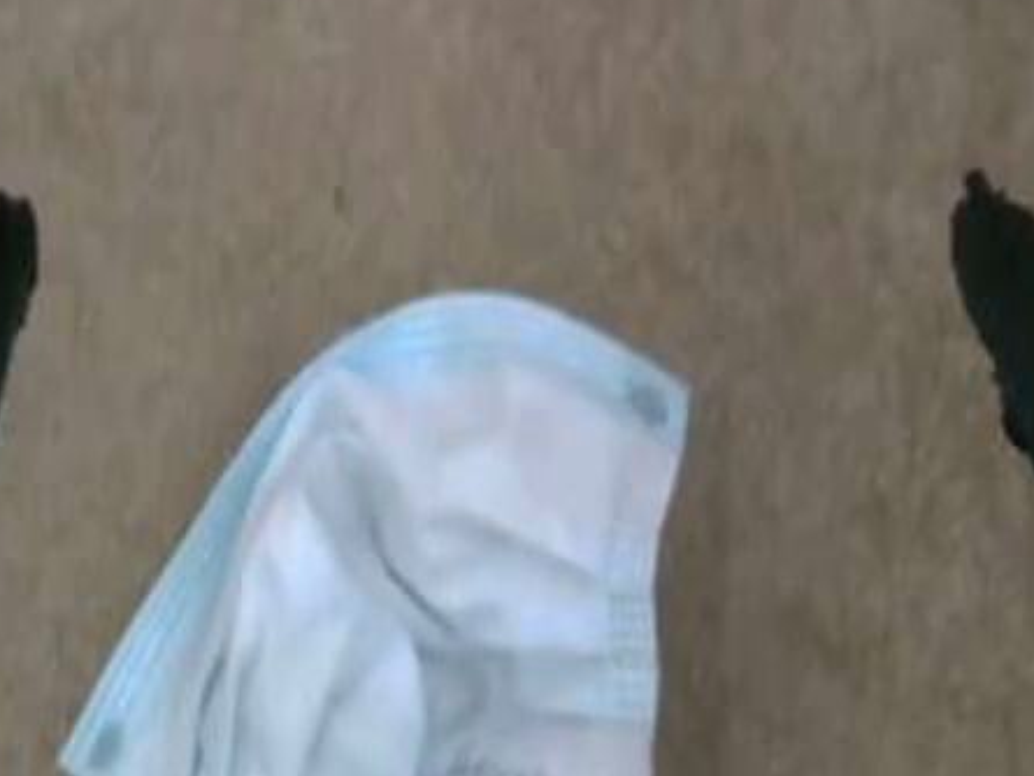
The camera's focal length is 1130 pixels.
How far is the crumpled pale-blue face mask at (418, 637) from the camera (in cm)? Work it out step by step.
Real size ≈ 11.0 cm
Opposite edges: (141, 611), (659, 661)
Size in pixels = √((659 − 141)² + (661 − 611)²) = 520 px
Distance = focal length × real size / size in pixels = 1130 × 11.0 / 520 = 23.9 cm
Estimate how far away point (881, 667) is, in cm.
24.1
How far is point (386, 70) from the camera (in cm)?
28.9
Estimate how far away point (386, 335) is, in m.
0.250
